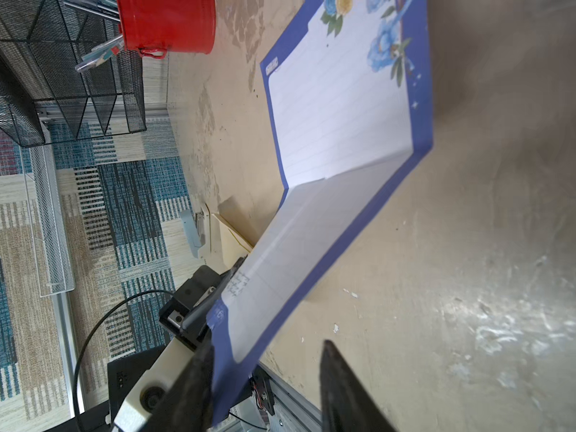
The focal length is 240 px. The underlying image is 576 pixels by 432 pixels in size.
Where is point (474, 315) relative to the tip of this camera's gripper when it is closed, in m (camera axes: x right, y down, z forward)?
(0.105, -0.001, 0.042)

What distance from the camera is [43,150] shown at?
63.8cm

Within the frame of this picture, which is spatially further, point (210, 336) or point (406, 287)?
point (406, 287)

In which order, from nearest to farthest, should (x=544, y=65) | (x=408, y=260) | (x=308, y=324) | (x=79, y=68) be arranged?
1. (x=544, y=65)
2. (x=408, y=260)
3. (x=308, y=324)
4. (x=79, y=68)

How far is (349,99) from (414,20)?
0.168 feet

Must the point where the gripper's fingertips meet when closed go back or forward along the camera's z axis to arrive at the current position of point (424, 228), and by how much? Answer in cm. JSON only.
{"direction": "forward", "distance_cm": 5.5}

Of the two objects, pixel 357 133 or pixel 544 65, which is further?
pixel 357 133

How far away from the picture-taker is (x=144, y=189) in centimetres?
79.1

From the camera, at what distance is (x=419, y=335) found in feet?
0.55

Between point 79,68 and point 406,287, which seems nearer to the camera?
point 406,287

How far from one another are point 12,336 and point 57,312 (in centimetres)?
9.9

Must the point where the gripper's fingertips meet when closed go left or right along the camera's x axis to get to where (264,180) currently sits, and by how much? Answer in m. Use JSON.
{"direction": "left", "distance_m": 0.024}

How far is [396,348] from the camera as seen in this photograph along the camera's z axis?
0.19 m

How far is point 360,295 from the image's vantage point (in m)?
0.21

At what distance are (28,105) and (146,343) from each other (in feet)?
2.26

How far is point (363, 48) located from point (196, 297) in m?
0.25

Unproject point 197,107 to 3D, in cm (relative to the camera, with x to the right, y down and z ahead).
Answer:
(-18.8, -20.9, 48.4)

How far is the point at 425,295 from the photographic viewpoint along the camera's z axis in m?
0.16

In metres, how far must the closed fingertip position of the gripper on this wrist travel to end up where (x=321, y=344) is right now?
0.20

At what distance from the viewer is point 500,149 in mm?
114

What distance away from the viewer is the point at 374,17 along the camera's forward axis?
145 millimetres

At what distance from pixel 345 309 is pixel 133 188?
31.93 inches

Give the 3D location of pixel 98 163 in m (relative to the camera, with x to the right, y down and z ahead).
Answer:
(-0.621, -0.160, 0.737)

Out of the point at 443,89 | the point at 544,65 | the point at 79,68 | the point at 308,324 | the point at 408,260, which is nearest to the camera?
the point at 544,65

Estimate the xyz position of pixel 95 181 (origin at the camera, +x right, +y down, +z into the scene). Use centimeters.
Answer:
(-62.0, -10.2, 72.4)

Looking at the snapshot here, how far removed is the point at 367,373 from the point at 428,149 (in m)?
0.18

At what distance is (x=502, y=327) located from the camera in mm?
129
